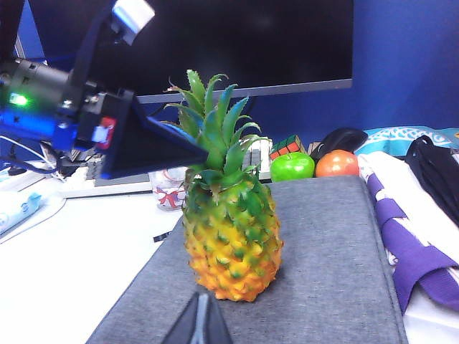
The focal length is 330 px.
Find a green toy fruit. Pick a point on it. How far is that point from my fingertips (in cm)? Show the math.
Where the fingertips would meet: at (203, 297), depth: about 9.6 cm
Green toy fruit: at (290, 166), depth: about 54.9 cm
Ahead = object depth - fingertip depth = 54.9 - 9.6 = 45.3 cm
Right of the fingertips: about 10.5 cm
Down from the fingertips: about -4.4 cm
Distance = sqrt(ahead^2 + right^2 + down^2) = sqrt(45.3^2 + 10.5^2 + (-4.4)^2) = 46.7 cm
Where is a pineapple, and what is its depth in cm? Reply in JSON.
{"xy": [233, 244], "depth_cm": 28.8}
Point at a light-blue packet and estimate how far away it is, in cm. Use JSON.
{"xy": [18, 206], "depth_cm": 58.9}
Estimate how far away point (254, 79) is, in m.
0.61
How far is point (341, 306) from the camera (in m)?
0.30
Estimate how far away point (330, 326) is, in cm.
28.3
